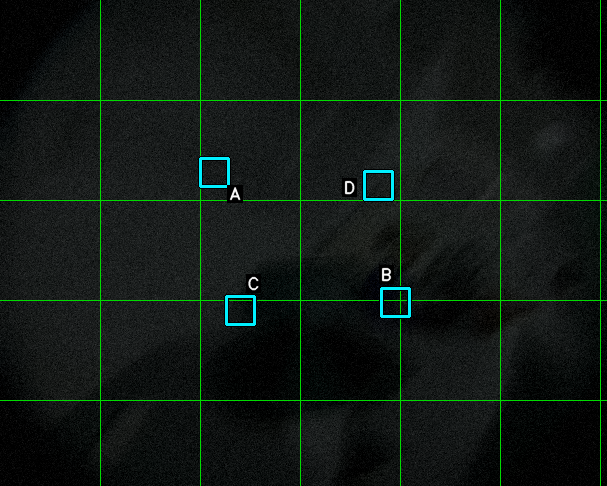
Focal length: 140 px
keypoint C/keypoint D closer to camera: keypoint C
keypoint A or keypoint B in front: keypoint B
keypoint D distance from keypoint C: 119.4 cm
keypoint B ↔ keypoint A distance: 51.8 cm
